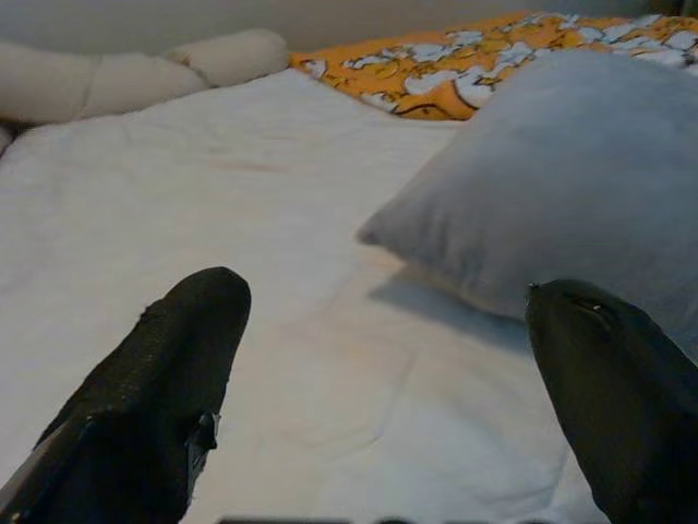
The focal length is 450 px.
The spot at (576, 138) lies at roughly 31 centimeters from the camera.
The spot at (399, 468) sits 29 centimeters from the camera.
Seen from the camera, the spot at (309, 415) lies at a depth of 32 centimeters.
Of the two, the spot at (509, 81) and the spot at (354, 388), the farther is the spot at (509, 81).
